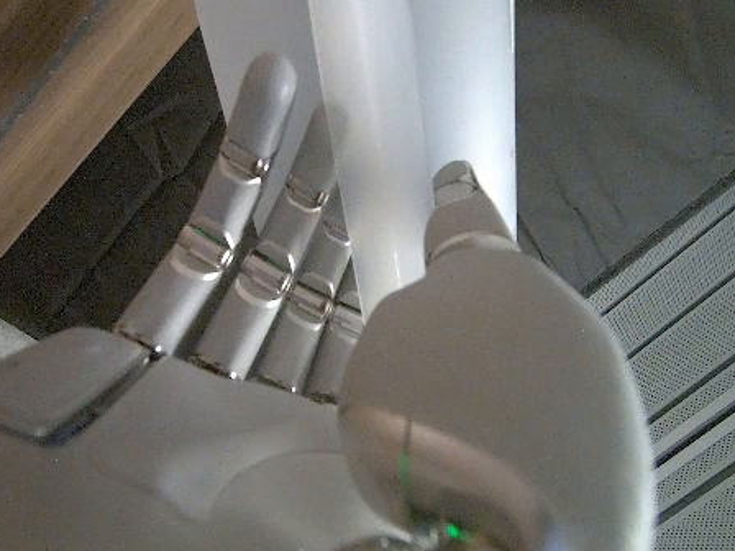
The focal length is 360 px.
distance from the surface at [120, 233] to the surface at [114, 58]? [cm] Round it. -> about 30 centimetres
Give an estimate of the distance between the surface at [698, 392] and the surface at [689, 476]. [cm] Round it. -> about 25 centimetres
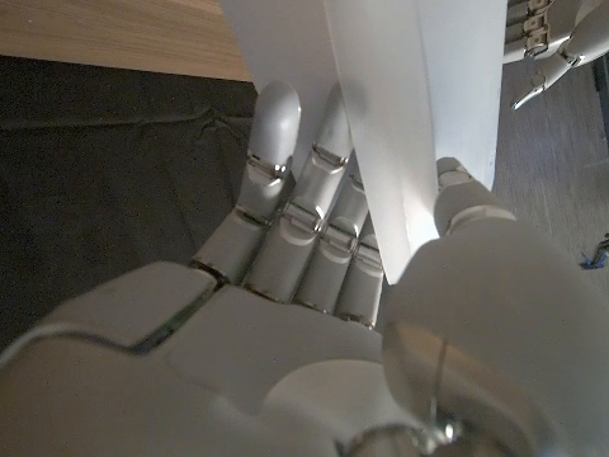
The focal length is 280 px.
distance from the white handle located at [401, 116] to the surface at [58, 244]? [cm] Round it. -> about 56 centimetres
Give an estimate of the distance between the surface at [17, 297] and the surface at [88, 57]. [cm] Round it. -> about 33 centimetres
